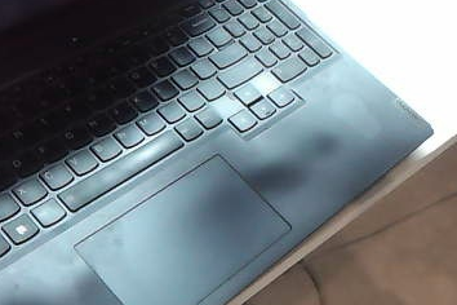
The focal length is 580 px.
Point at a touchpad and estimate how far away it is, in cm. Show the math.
Location: (182, 243)
Opposite edges: (150, 198), (220, 286)
Apparent span = sqrt((220 - 150)^2 + (286 - 198)^2) = 112 px
Physical span ≈ 7.4 cm
Depth = focal length * physical span / apparent span = 580 * 7.4 / 112 = 38.3 cm
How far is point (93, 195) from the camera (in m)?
0.372
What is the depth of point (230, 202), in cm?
39.3
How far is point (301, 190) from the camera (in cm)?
41.1
